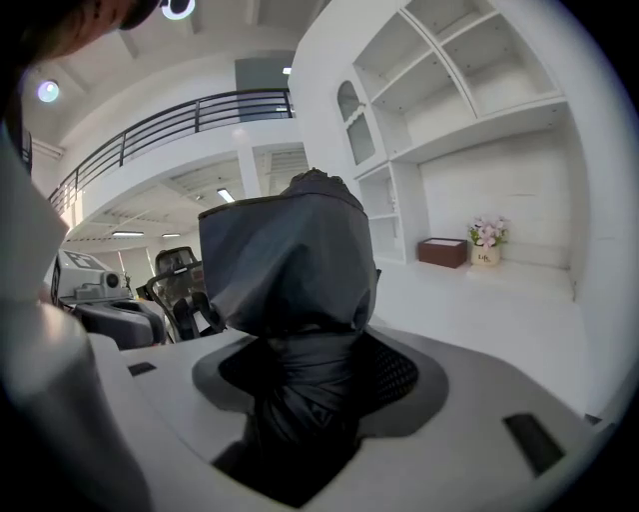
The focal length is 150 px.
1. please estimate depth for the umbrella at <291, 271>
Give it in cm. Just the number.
7.7
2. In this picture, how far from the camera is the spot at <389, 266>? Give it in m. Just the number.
0.737
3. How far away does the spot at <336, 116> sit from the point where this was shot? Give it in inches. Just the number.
31.0
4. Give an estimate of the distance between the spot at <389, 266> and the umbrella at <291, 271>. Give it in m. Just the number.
0.763
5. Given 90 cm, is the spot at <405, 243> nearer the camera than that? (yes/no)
Yes.
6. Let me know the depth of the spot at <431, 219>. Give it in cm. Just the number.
72.0
